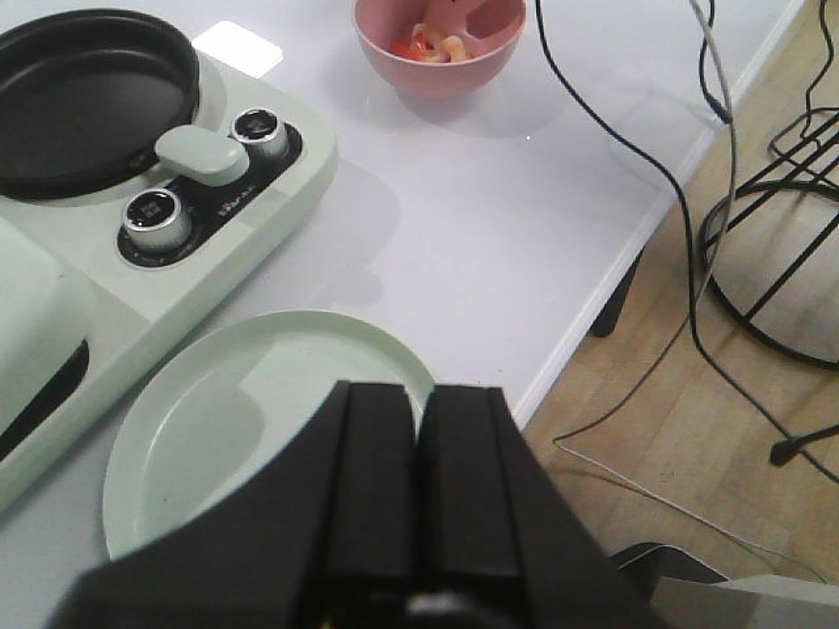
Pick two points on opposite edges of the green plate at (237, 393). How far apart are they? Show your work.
Physical span: about 16.9 cm
Edges: (107, 471), (397, 340)
Span in pixels = sqrt((397 - 107)^2 + (471 - 340)^2) = 318 px
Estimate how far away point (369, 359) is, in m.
0.39
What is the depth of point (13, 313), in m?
0.28
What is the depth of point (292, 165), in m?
0.41
